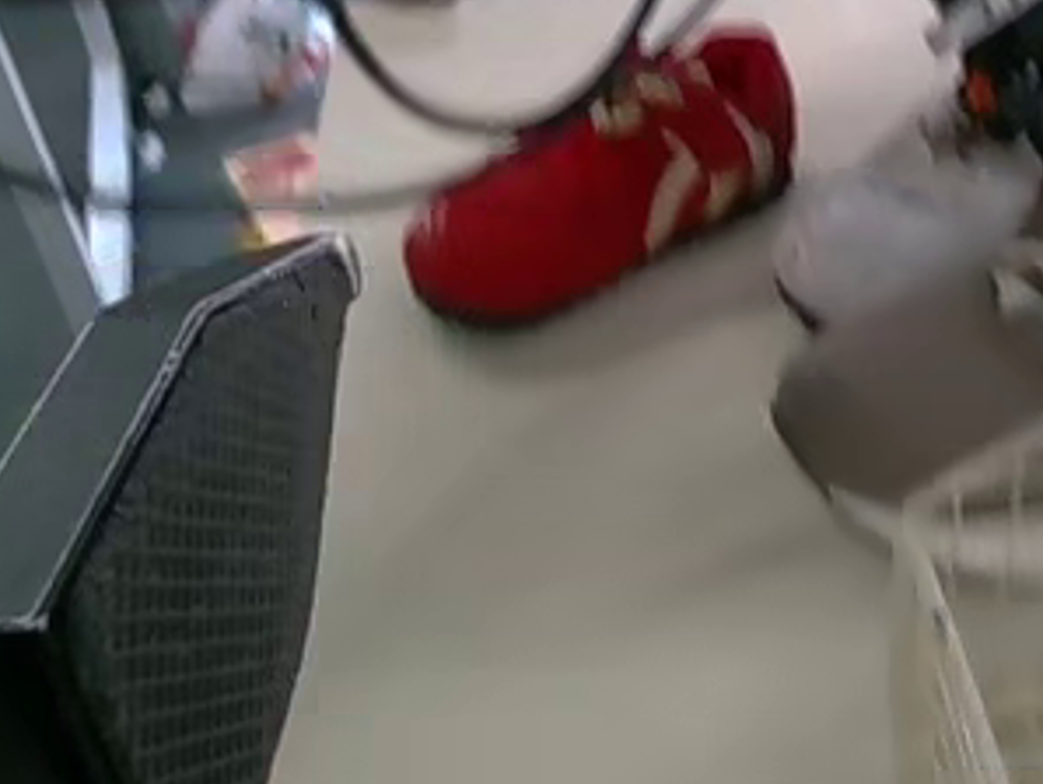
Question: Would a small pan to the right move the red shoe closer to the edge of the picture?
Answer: no

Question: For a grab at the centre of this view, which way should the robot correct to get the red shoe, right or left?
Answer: right

